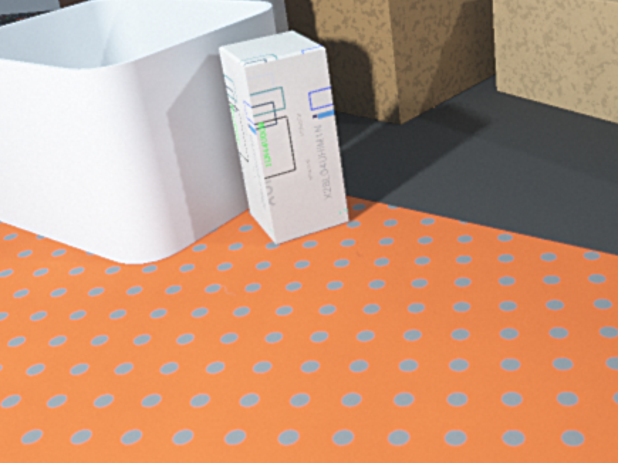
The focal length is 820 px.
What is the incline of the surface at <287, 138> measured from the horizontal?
About 90°.
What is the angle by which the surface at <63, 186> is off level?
About 90°.
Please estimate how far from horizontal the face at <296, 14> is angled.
About 90°.
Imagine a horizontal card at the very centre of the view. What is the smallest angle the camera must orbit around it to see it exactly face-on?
About 62°.
